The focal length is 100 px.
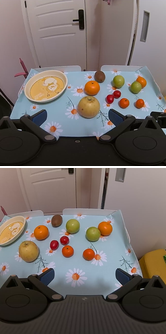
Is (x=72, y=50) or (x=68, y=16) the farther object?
(x=72, y=50)

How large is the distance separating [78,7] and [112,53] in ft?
2.421

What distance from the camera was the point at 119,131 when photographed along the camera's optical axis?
0.065 meters

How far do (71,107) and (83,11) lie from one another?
3.728ft

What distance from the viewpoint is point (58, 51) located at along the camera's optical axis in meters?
1.304

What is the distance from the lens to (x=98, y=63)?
1.472 metres

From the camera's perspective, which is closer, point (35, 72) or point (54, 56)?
point (35, 72)

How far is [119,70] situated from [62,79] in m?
0.315

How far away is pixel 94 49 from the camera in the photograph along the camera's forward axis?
51.74 inches

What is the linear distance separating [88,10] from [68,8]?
0.808 ft

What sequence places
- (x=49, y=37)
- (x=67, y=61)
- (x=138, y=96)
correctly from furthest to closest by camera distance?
(x=67, y=61)
(x=49, y=37)
(x=138, y=96)

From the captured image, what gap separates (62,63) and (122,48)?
3.408 feet

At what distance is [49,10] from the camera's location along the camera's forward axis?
2.940ft

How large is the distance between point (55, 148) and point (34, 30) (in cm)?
142.0

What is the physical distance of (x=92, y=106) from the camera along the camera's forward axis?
0.926 ft

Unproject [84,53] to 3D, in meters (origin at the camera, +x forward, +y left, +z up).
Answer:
(1.354, -0.017, 0.427)

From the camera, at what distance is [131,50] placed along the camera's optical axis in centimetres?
52.3

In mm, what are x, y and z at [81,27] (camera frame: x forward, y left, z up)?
(1082, 12, 709)

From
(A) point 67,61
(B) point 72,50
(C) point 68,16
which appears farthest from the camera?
(A) point 67,61

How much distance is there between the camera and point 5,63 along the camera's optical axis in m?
0.717

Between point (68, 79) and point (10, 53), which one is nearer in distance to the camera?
point (68, 79)

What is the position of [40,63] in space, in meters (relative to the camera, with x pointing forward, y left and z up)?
(1.413, 0.684, 0.321)

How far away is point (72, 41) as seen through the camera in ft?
3.996
